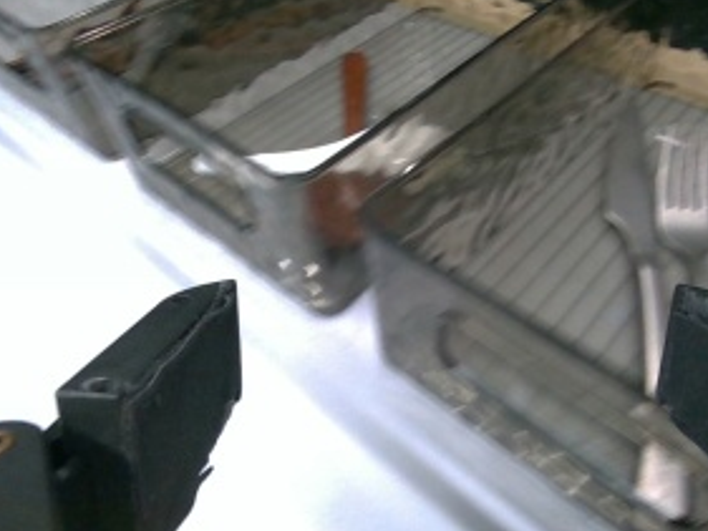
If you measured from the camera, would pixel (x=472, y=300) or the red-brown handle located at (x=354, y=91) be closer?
pixel (x=472, y=300)
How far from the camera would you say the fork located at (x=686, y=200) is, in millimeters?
251
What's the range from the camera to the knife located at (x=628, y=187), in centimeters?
25.9
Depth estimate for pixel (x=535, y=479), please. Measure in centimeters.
18.0
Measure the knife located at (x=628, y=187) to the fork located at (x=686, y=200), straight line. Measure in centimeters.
2.7
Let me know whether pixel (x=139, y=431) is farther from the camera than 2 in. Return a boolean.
true
